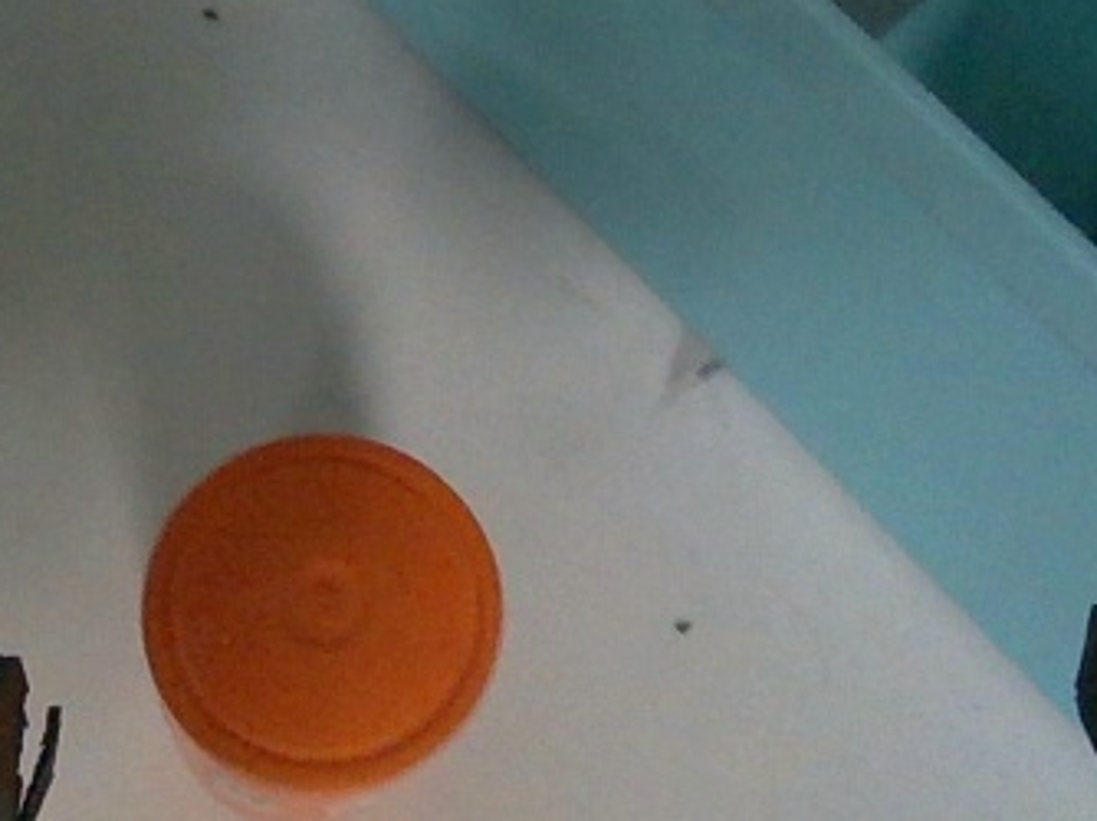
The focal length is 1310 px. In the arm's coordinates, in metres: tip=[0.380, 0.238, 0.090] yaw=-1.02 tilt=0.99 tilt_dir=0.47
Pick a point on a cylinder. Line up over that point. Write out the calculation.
Cylinder: at (323, 619)
Where the gripper would land: (392, 791)
Error right in the picture: about -0.010 m
Error up in the picture: about 0.020 m
Picture right, in the arm's axes = (cos(yaw), sin(yaw)) = (cos(-1.02), sin(-1.02)) = (0.523, -0.852)
Picture up, in the arm's axes = (-sin(yaw), cos(yaw)) = (0.852, 0.523)
Move = error right * picture right + error up * picture up = -0.010 * (0.523, -0.852) + 0.020 * (0.852, 0.523) = (0.012, 0.019) m
Goal = tip + move = (0.380, 0.238) + (0.012, 0.019) = (0.392, 0.257) m
Distance to move = sqrt(0.012^2 + 0.019^2) = 0.022 m
Lined up before the move (within 0.02 m)? 0.022 >= 0.02, so no
